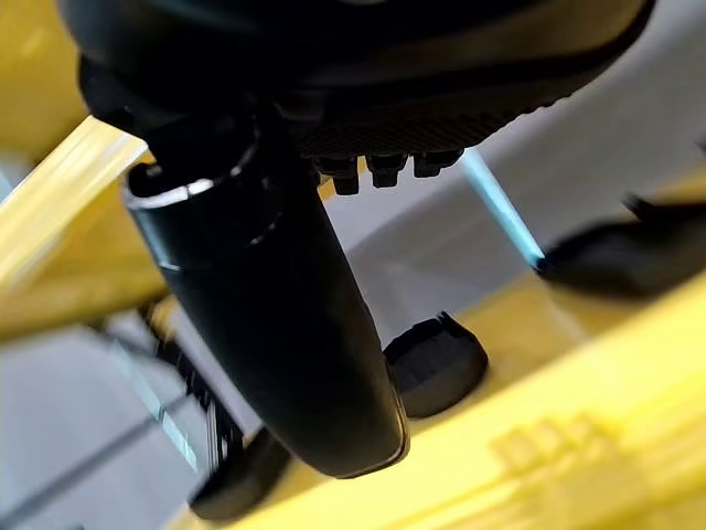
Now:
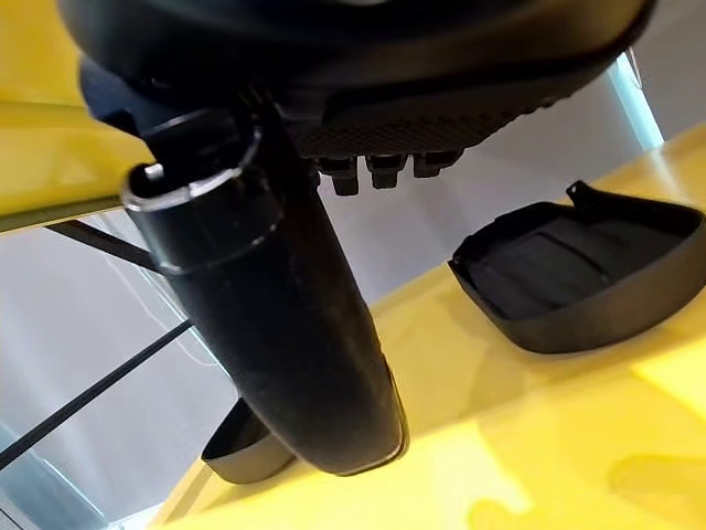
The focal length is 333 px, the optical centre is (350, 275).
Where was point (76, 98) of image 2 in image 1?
[125, 289]
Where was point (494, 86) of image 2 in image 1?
on the gripper
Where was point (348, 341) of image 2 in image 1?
on the gripper
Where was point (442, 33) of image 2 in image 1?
on the gripper
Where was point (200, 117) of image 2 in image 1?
on the gripper
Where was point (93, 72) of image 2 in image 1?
on the gripper
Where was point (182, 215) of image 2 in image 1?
on the gripper
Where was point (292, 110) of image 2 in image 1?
on the gripper
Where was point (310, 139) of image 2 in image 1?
on the gripper
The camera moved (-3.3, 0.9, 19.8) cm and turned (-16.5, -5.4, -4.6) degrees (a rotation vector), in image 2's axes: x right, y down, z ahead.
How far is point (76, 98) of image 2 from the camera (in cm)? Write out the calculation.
Same point in image 1: (125, 289)
Lens distortion: small
Without the rotation = (125, 289) rotated by (16.5, 5.4, 4.6) degrees = (164, 177)
Disparity in x = 164 - 76 = 88 px
Pixels from centre = 164 - 350 = -186 px
Depth = (focal length × move right - pixels from centre × move ahead) / disparity = (333 × (-3.3) - (-186) × 19.8) / 88 = (-1098.9 - (-3682.8)) / 88 = 2583.9 / 88 = 29.4 cm
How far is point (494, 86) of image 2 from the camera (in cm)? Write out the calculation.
Same point in image 1: it moves with the camera, so can't triangulate
Estimated depth ≈ 5.2 cm
